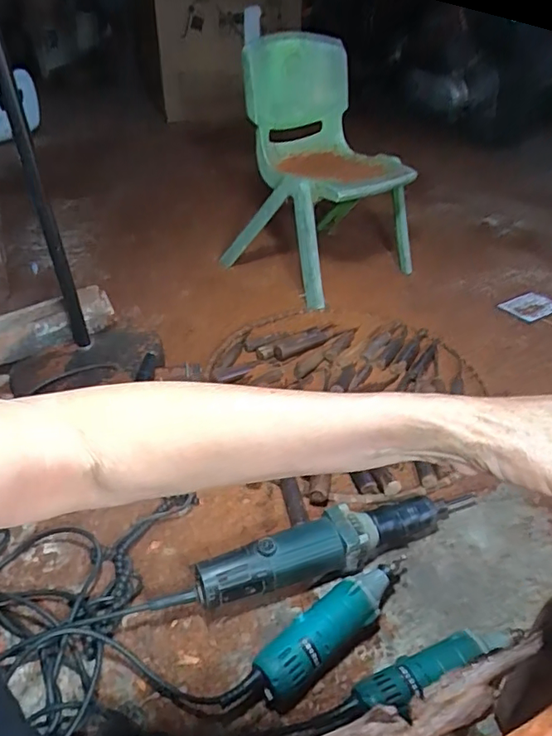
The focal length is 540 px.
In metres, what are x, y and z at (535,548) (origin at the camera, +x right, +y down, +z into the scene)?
(0.353, 0.245, 0.728)

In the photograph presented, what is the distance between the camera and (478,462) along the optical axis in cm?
29.9

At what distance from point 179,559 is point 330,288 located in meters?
0.819

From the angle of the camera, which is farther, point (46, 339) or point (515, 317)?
point (515, 317)

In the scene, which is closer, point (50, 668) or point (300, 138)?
point (50, 668)

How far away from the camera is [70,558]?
707 mm

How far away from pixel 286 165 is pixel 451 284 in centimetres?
50.0

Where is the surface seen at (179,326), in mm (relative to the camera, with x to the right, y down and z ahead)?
(-220, -95, 1219)

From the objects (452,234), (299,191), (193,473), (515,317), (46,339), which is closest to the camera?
(193,473)

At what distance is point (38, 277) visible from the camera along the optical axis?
1.397 meters

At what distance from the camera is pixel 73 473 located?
0.948 ft

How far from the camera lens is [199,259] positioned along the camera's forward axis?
4.270 feet

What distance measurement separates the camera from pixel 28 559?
2.314 ft

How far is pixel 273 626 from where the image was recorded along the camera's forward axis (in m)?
0.631

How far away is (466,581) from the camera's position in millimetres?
683

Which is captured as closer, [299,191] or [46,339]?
[46,339]

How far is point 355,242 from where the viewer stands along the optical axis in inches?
62.30

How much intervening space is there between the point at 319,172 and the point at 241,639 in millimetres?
1074

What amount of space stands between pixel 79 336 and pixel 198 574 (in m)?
0.567

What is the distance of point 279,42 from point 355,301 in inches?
23.01

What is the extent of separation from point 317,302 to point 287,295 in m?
0.125

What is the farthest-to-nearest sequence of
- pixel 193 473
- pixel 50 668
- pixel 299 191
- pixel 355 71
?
pixel 355 71 > pixel 299 191 > pixel 50 668 > pixel 193 473

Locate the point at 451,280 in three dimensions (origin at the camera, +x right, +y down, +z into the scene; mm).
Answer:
(442, -220, 1350)
